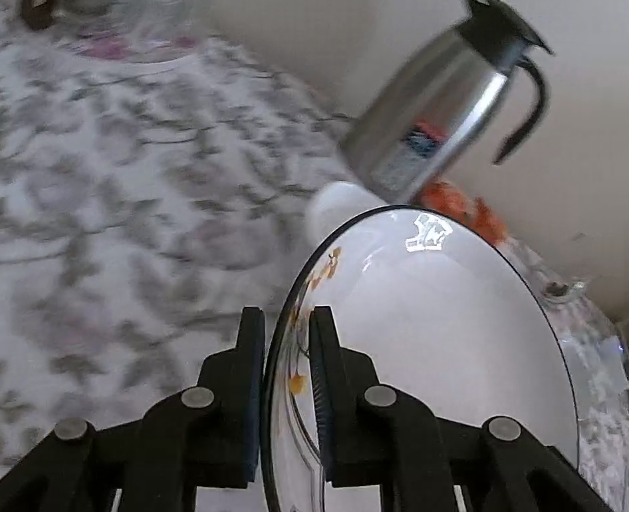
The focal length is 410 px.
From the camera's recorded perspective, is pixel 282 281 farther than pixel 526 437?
Yes

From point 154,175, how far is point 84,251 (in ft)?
0.337

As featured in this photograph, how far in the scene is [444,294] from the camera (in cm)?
19.6

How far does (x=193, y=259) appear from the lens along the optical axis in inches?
12.28

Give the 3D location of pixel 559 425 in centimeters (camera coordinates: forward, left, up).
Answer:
(17.6, -13.1, -9.2)

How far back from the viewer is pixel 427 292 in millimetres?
191

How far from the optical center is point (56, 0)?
12.64 inches

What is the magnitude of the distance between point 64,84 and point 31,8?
10.6cm

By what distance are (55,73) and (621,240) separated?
0.976 m

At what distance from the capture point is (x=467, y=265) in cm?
20.3

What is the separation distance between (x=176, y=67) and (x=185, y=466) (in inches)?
18.60

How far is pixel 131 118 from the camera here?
353 mm

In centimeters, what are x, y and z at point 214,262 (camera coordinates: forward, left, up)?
(32.0, 8.0, -0.6)

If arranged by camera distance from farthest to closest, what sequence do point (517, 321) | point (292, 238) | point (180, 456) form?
point (292, 238), point (517, 321), point (180, 456)

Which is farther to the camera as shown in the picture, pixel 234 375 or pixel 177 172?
pixel 177 172

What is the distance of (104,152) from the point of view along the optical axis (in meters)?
0.316

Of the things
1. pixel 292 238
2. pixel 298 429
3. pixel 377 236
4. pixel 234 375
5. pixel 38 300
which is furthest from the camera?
pixel 292 238

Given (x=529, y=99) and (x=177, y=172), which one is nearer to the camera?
(x=177, y=172)

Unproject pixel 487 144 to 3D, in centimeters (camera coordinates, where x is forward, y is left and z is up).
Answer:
(60.1, -28.2, 17.2)

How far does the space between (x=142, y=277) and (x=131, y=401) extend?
9.2 cm

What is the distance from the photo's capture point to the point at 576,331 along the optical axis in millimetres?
623

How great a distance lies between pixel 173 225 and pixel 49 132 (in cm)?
14.4

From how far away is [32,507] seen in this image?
5.0cm
